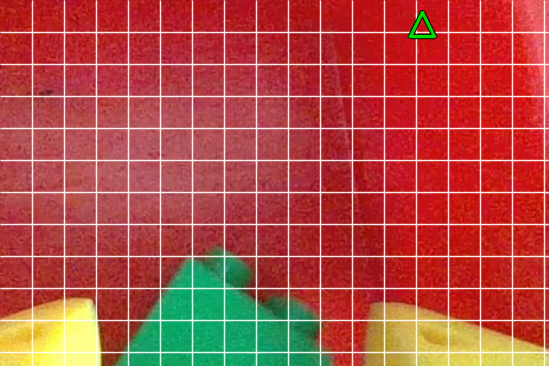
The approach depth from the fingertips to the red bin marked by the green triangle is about 0.040m.
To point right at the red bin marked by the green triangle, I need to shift 0.033m to the right and 0.033m up.
